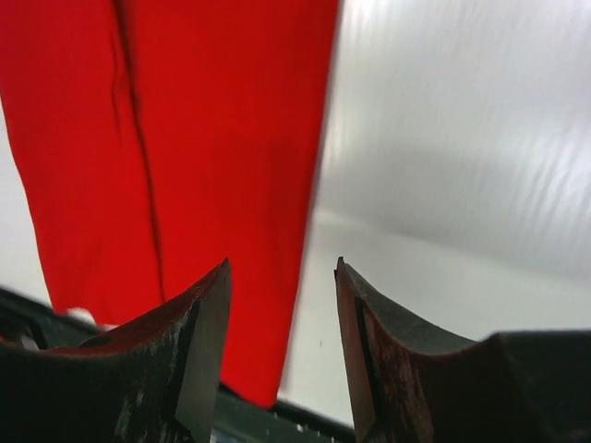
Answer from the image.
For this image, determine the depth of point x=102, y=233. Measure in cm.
around 25.8 centimetres
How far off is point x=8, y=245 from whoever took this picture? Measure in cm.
around 33.5 centimetres
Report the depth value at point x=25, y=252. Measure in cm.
around 32.8 centimetres
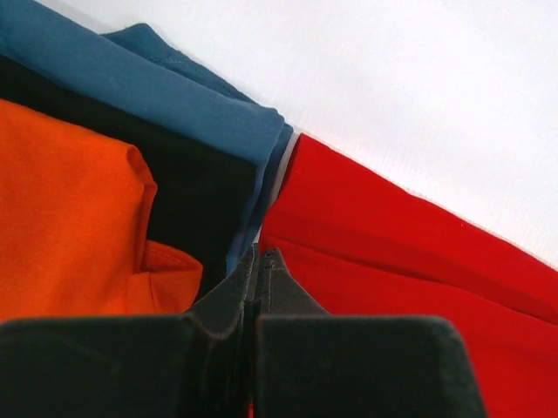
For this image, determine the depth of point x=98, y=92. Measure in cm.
around 15.3 centimetres
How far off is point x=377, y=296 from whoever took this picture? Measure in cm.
around 21.2 centimetres
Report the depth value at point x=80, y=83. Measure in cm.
around 15.2 centimetres
